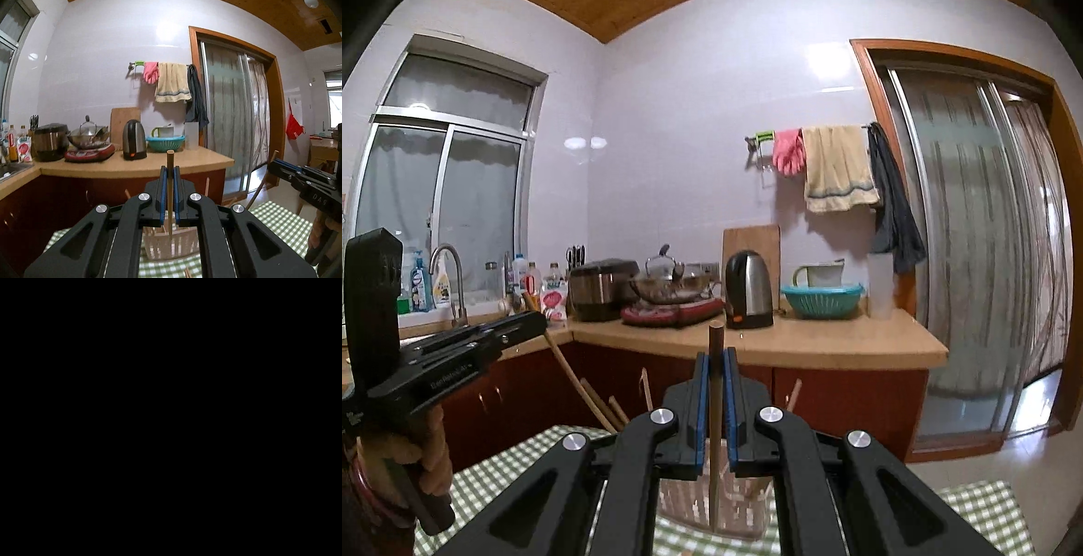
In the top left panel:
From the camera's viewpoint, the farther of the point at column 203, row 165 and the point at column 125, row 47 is the point at column 125, row 47.
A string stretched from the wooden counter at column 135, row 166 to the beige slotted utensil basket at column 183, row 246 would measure 18.1 inches.
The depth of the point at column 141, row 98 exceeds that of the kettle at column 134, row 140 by 15.2 inches.
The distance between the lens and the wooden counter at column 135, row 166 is 26.0 inches.
